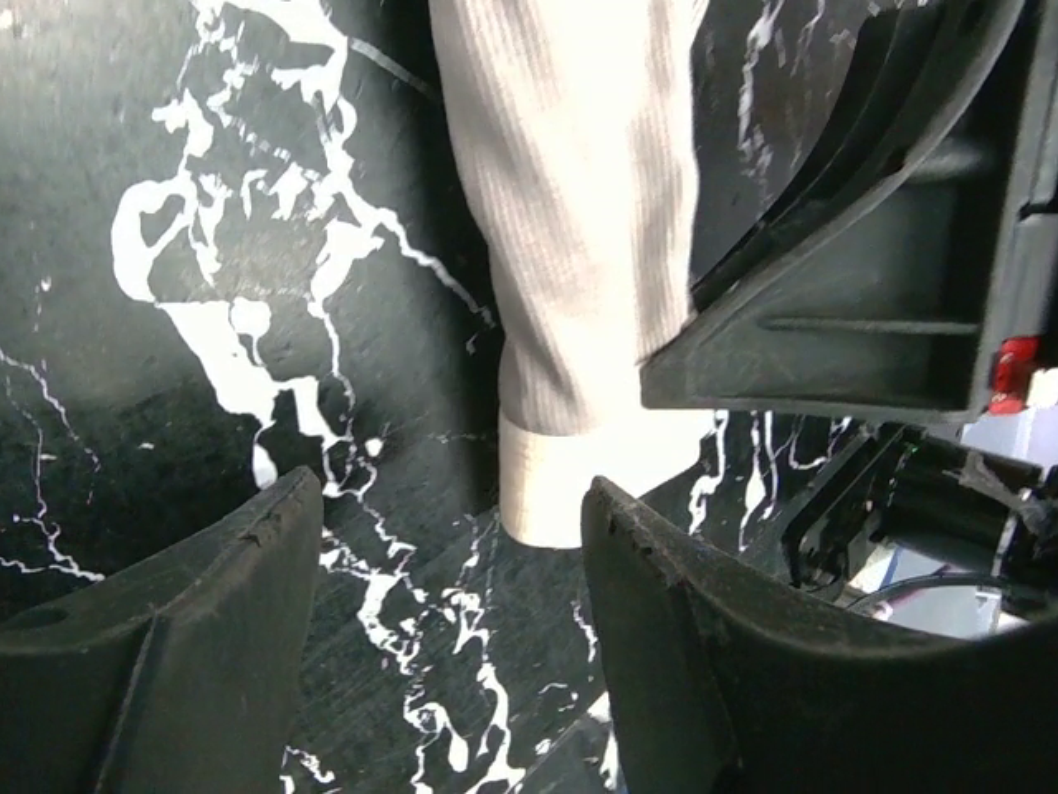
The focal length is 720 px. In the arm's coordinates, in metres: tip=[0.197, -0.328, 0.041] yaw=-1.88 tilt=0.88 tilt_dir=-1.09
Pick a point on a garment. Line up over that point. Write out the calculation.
Garment: pixel (562, 70)
Where the gripper would land: (377, 453)
Gap right in the image ≈ 0.022 m
Gap up in the image ≈ 0.082 m
Image right, in the arm's axes = (cos(yaw), sin(yaw)) = (cos(-1.88), sin(-1.88)) = (-0.304, -0.953)
Image up, in the arm's axes = (-sin(yaw), cos(yaw)) = (0.953, -0.304)
Move = gap right × image right + gap up × image up = 0.022 × (-0.304, -0.953) + 0.082 × (0.953, -0.304) = (0.071, -0.046) m
Goal = tip + move = (0.197, -0.328) + (0.071, -0.046) = (0.268, -0.374) m
Length of the move = √(0.071² + (-0.046)²) = 0.085 m
Lined up before moving (within 0.02 m)? 0.085 ≥ 0.02, so no
